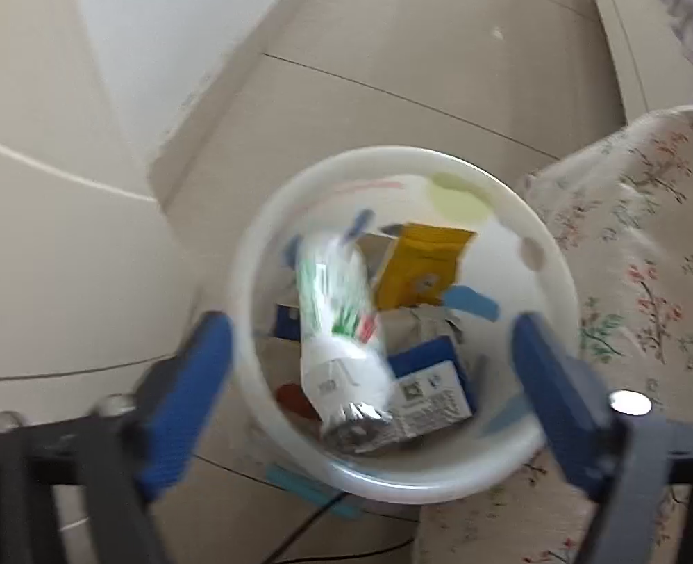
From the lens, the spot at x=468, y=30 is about 75 centimetres away.
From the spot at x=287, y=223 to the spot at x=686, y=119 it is 30 centimetres.
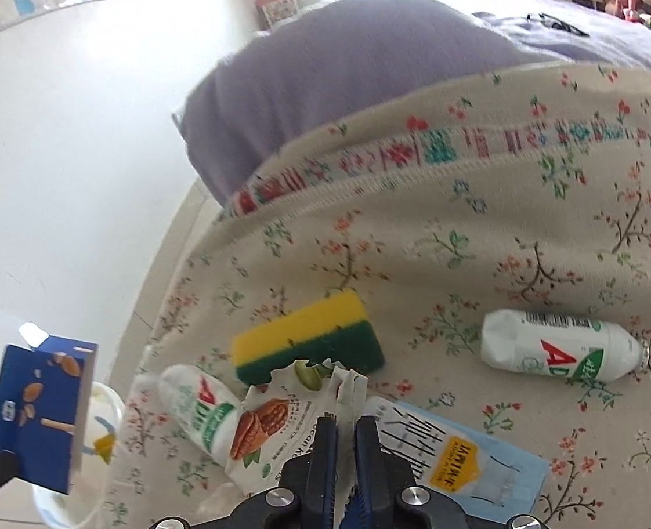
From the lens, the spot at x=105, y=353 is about 70 centimetres away.
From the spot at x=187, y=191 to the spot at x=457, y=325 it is 116 centimetres.
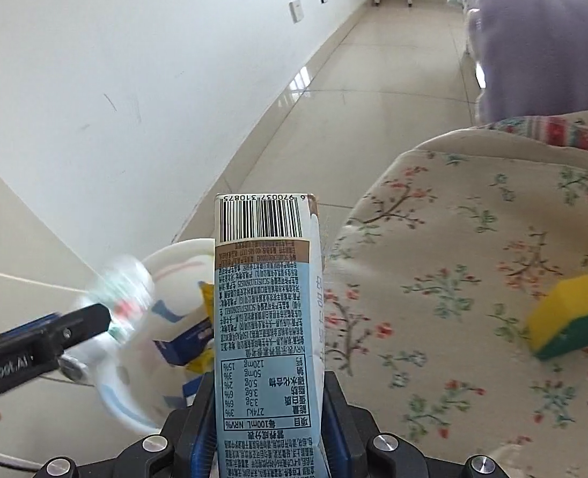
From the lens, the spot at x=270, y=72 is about 94 centimetres away.
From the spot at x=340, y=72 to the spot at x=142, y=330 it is 126 centimetres.
